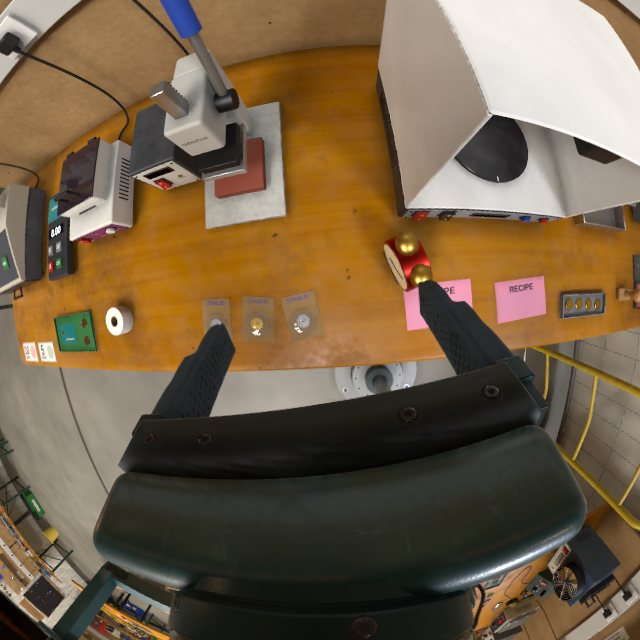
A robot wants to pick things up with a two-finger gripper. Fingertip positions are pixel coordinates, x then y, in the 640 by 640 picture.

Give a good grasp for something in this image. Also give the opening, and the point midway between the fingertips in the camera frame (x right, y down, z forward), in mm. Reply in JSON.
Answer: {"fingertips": [[582, 320], [583, 288]], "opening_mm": 71, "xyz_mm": [579, -34, 411]}

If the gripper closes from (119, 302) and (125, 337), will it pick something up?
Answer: Yes

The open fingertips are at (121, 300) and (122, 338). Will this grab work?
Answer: Yes

